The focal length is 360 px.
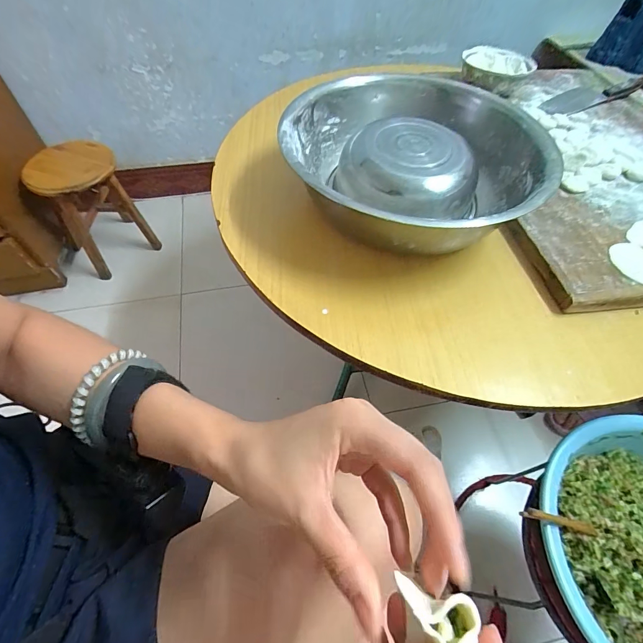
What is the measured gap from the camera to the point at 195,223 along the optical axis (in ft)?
4.307

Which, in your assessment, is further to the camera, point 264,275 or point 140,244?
point 140,244

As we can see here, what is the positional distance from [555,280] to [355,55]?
86.6cm

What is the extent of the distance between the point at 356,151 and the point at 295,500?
19.34 inches

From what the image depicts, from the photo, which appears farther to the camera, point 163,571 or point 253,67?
point 253,67

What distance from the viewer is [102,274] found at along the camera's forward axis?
114.6 cm

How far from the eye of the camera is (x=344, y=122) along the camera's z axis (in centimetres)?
59.8

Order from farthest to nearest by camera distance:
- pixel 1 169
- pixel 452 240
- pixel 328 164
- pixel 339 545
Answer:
pixel 1 169, pixel 328 164, pixel 452 240, pixel 339 545

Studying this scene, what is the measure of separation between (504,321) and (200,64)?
114.9 cm

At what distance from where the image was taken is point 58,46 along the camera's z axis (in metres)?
1.013

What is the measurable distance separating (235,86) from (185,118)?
0.208 m

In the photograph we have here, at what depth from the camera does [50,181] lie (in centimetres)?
92.5

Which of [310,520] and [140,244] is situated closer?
[310,520]

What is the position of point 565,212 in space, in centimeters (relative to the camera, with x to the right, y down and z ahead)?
(35.9, -16.0, 52.8)

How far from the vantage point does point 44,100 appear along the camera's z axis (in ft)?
3.719

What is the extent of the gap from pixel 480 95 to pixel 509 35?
65.6cm

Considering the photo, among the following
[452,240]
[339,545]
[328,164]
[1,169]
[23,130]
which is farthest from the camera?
[23,130]

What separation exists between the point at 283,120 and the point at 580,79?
2.144 ft

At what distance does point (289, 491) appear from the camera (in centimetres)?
18.8

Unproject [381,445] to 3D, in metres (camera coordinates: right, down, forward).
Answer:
(0.030, 0.062, 0.182)

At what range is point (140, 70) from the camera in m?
1.044

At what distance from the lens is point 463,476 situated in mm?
864

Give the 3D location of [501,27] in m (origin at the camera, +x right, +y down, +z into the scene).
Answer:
(0.472, -0.776, 0.936)
